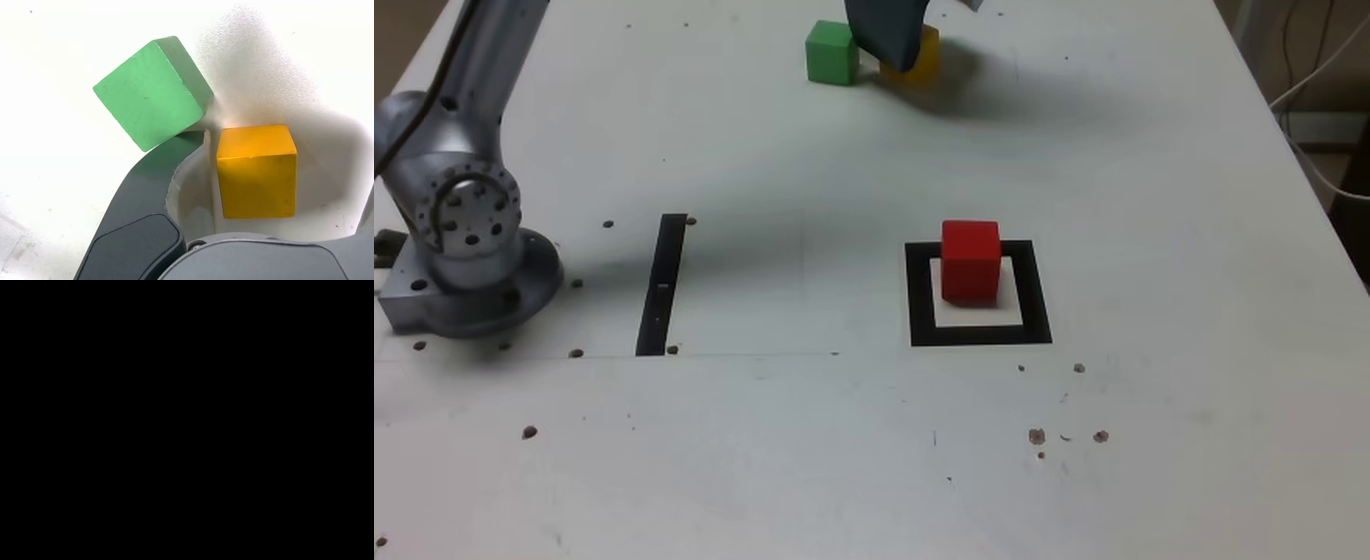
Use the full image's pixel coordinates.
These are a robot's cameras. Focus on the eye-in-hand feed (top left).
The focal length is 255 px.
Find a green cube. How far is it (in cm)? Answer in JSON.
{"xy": [153, 92], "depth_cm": 11.7}
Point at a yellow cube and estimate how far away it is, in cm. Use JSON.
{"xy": [257, 171], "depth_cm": 12.3}
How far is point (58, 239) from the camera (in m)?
0.236
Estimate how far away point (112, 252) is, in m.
0.067
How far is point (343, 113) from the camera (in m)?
0.149
